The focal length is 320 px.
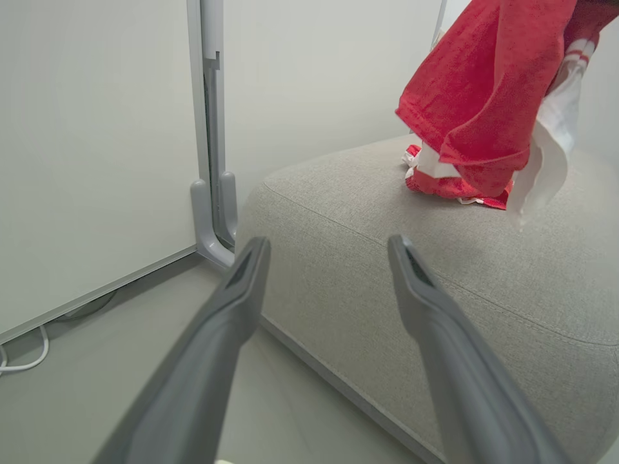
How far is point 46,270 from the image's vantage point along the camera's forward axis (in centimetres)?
54.6

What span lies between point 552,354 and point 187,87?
0.684 m

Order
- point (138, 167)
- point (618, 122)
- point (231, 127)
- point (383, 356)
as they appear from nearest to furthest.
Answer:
point (383, 356) < point (138, 167) < point (231, 127) < point (618, 122)

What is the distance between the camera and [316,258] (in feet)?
1.363

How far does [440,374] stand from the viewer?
0.197 feet

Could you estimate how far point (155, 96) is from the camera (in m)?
0.568

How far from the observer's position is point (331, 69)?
87.4 centimetres

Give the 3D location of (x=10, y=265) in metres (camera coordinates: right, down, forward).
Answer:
(-0.456, 0.052, 0.502)

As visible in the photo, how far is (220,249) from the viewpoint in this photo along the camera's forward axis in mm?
771

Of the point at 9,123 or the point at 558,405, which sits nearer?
the point at 558,405

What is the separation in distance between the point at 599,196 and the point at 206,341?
0.693 metres

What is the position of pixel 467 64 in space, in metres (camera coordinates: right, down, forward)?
(0.131, -0.139, 0.243)

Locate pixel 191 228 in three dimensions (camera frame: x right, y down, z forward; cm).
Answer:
(-27.0, -0.9, 75.2)

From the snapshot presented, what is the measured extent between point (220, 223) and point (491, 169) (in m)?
0.680

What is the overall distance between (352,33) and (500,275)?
0.833 meters

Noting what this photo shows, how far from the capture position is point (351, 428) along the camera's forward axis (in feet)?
1.662

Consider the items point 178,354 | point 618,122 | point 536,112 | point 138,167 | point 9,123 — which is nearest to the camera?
point 178,354

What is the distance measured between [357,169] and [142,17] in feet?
1.377

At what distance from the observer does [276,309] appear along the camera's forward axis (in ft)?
1.669

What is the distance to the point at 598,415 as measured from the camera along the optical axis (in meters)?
0.252

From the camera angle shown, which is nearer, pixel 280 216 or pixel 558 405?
pixel 558 405

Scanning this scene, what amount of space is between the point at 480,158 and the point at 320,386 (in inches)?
19.22
